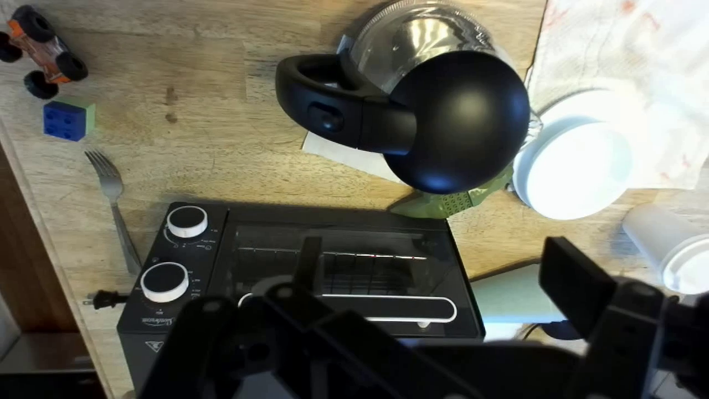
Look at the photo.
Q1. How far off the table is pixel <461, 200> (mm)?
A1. 19 millimetres

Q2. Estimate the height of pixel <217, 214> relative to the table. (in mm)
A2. 33 millimetres

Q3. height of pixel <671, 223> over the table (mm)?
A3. 58 millimetres

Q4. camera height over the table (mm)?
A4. 466 millimetres

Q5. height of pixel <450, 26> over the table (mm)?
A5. 50 millimetres

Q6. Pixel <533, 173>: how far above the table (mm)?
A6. 32 millimetres

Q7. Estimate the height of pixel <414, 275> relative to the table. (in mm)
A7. 117 millimetres

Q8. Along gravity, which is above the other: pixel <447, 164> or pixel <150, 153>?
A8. Pixel <447, 164>

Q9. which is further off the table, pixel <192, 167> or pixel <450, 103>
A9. Pixel <450, 103>

